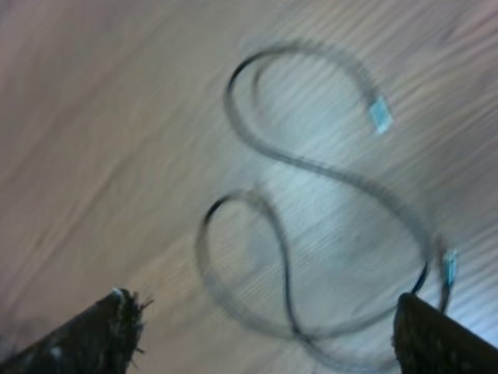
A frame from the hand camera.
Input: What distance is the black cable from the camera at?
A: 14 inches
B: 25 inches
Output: A: 14 inches
